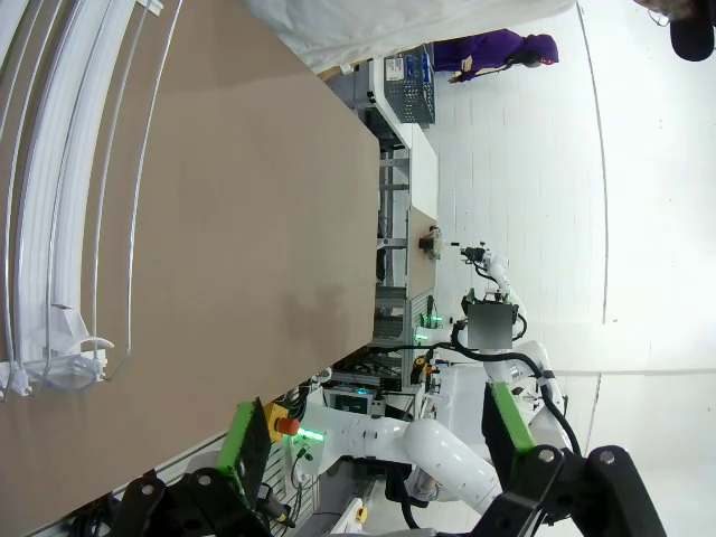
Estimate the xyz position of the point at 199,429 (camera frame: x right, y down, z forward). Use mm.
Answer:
(-207, 173, 454)

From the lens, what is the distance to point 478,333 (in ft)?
3.344

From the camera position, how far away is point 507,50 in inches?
98.93

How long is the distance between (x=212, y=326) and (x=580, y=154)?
4734 mm

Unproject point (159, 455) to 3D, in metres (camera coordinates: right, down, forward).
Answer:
(-0.230, 0.185, 0.384)

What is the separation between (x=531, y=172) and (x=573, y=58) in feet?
5.882

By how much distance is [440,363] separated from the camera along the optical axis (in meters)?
3.249

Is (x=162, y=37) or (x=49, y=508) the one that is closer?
(x=49, y=508)

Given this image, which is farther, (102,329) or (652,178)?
(652,178)

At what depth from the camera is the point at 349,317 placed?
97.5 centimetres

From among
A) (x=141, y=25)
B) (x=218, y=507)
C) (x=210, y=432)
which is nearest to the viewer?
(x=218, y=507)

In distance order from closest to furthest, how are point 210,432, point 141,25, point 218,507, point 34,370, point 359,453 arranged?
point 218,507
point 34,370
point 141,25
point 210,432
point 359,453

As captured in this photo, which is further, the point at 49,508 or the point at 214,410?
the point at 214,410

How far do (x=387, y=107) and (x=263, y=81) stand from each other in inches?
37.24

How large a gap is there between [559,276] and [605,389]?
1.355 meters

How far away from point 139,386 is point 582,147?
16.150ft

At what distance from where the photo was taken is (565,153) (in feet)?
13.478

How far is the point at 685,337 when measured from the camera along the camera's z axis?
3477 mm

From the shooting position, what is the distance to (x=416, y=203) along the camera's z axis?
8.800 feet

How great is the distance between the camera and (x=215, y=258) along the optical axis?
47.9 centimetres

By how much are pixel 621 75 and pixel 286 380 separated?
5.462 meters

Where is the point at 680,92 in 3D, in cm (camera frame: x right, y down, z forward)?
(397.2, -249.1, 355.2)

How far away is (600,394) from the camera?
3.802 m
